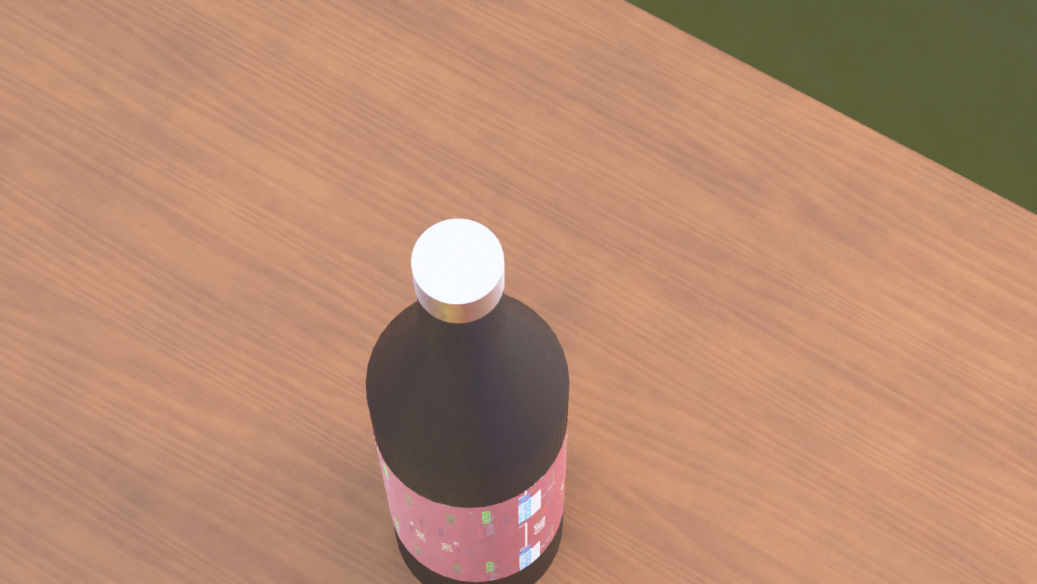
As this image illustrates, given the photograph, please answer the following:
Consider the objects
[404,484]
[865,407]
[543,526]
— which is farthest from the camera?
[865,407]

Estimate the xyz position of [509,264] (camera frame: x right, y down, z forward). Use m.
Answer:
(-0.004, -0.013, 1.030)

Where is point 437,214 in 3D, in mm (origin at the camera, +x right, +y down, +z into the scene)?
(-39, -37, 1040)

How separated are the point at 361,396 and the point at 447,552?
13.4 centimetres

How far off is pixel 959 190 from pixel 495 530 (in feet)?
1.048

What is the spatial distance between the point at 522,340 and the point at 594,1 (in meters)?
0.352

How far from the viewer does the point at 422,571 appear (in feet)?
3.110

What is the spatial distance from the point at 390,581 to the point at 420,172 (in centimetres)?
20.2

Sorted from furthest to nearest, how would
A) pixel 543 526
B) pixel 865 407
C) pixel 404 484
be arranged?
pixel 865 407, pixel 543 526, pixel 404 484

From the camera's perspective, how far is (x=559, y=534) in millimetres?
960

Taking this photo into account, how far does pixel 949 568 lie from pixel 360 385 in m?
0.280

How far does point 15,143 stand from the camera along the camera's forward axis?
41.57 inches

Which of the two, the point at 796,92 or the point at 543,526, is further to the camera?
the point at 796,92

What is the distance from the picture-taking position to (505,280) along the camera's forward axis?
1027mm

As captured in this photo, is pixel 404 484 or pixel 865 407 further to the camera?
pixel 865 407

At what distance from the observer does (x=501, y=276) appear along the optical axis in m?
0.703

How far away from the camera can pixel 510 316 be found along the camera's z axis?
0.772m

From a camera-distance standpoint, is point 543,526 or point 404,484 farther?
point 543,526

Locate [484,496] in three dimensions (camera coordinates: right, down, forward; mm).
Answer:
(-13, 77, 817)

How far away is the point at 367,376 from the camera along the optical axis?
80.9 cm

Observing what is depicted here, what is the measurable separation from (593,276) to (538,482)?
0.211m

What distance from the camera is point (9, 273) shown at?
1.030m

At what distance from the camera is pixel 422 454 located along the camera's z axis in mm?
792
